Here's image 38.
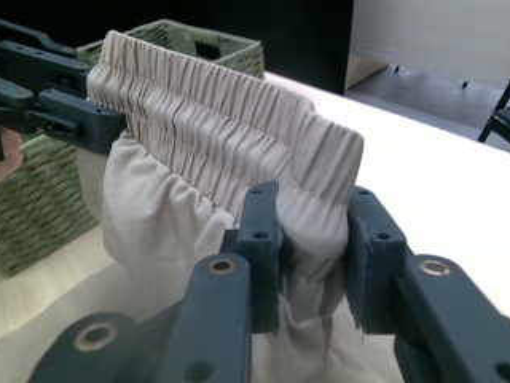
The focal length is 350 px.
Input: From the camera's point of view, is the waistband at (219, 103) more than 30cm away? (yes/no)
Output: No
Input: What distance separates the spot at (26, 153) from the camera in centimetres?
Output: About 33.2cm
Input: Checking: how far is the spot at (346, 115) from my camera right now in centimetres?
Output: About 51.9cm
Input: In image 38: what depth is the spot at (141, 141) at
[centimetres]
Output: About 17.0cm
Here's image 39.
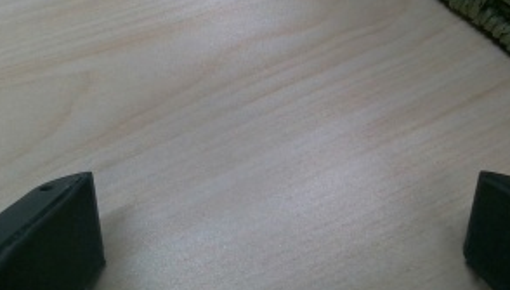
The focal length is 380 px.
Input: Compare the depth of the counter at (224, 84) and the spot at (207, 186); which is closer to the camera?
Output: The spot at (207, 186)
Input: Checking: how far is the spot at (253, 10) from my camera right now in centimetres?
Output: About 19.0cm
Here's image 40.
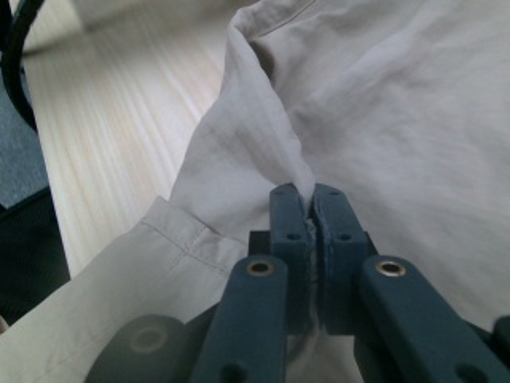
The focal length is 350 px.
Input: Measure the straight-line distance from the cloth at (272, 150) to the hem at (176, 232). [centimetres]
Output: About 5.5cm
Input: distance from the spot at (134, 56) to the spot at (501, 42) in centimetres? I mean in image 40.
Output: About 21.1cm
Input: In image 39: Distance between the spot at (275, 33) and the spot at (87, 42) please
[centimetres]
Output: About 8.9cm
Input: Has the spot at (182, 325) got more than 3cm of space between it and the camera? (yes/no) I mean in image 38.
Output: Yes
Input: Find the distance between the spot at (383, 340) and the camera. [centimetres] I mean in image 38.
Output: About 25.9cm
